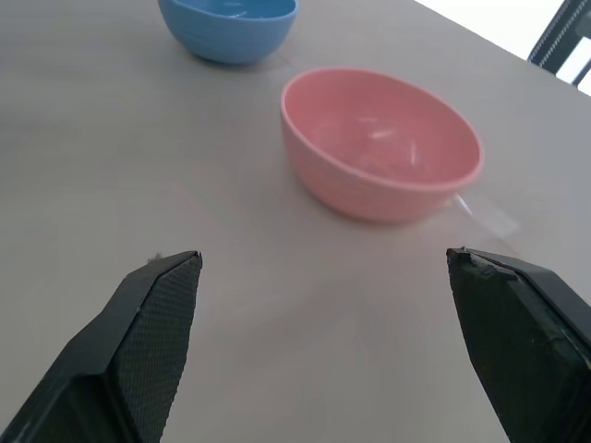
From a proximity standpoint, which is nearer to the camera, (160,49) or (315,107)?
(315,107)

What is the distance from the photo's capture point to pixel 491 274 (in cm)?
7.9

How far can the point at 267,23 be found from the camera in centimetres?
31.0

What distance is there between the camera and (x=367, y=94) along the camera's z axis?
11.44 inches

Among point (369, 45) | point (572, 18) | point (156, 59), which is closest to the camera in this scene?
point (156, 59)

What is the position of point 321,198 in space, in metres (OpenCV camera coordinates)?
(0.020, -0.015, 0.239)

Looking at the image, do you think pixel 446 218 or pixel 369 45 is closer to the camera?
pixel 446 218

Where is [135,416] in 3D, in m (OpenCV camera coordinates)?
(-0.027, 0.034, 0.062)

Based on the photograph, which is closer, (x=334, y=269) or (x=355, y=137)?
(x=334, y=269)

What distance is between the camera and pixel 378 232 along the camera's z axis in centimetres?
24.7

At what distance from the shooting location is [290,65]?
38.1 cm

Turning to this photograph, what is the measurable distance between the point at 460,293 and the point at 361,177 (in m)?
0.110

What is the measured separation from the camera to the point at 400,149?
300 millimetres

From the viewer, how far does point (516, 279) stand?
0.241ft

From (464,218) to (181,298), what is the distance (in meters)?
0.247

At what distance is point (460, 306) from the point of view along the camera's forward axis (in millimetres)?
94

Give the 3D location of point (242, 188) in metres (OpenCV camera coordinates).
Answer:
(-0.033, -0.022, 0.248)

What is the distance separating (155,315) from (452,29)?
69.5 cm

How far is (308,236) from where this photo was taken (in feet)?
0.760

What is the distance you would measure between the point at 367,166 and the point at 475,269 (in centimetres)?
20.3

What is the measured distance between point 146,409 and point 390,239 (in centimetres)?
20.3

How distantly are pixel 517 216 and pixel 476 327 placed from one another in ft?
0.813

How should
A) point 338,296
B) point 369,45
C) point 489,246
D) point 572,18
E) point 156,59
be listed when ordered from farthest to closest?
1. point 572,18
2. point 369,45
3. point 156,59
4. point 489,246
5. point 338,296
